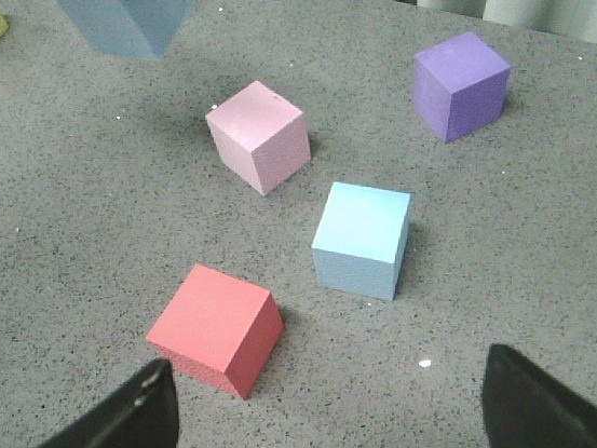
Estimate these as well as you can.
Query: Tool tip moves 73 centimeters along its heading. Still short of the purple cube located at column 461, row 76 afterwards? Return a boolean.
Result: False
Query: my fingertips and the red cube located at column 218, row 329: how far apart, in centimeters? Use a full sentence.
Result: From the fingertips, the distance to the red cube located at column 218, row 329 comes to 23.9 centimeters.
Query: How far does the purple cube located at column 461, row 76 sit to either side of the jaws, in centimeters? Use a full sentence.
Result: The TCP must translate sideways to align with the purple cube located at column 461, row 76, by 10.9 centimeters right.
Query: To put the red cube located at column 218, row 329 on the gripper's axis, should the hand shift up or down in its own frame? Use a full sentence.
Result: In the gripper's own frame, pointing straight at the red cube located at column 218, row 329 requires the gripper to move down.
